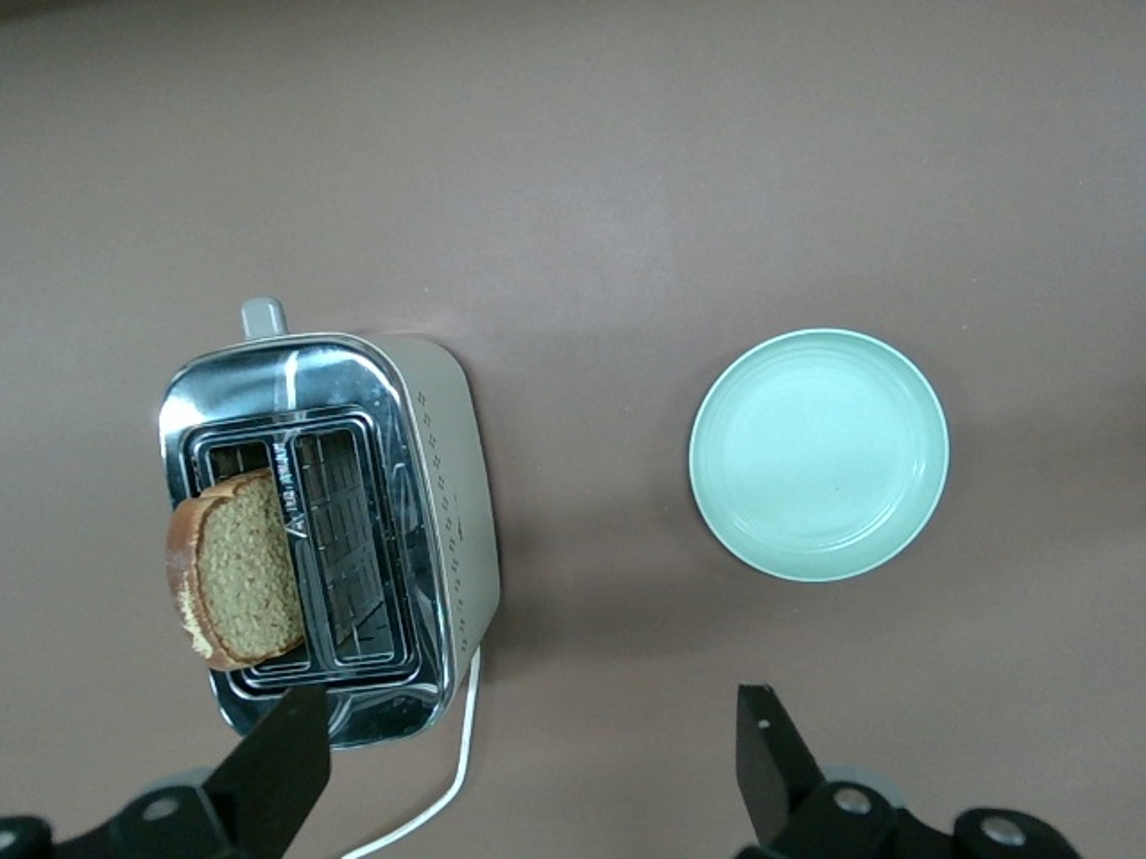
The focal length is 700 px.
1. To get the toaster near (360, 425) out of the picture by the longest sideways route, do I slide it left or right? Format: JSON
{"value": "right"}
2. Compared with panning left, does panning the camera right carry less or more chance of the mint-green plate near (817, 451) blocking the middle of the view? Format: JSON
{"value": "more"}
